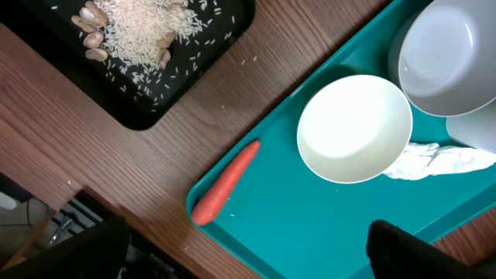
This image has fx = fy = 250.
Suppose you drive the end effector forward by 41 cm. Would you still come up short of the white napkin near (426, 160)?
no
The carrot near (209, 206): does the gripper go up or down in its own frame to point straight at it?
For pointing at the carrot near (209, 206), the required vertical shift in the gripper's own frame is down.
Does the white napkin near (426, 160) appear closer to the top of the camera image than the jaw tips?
Yes.
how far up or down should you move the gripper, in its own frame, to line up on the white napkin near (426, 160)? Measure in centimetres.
In the gripper's own frame, the vertical correction needed to align with the white napkin near (426, 160) is 8.5 cm down.
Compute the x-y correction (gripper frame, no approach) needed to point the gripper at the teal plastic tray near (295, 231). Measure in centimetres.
About 6.9 cm to the right and 20.8 cm down.
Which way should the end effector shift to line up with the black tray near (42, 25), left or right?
For the black tray near (42, 25), it's left.
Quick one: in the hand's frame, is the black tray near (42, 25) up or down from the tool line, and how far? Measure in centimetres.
For the arm to point straight at the black tray near (42, 25), its up/down shift in the gripper's frame is 6.4 cm up.
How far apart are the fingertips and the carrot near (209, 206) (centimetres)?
The gap is 23.2 cm.
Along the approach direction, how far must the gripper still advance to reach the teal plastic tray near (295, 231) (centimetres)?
Around 19.9 cm to go.
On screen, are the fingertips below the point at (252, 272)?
No.
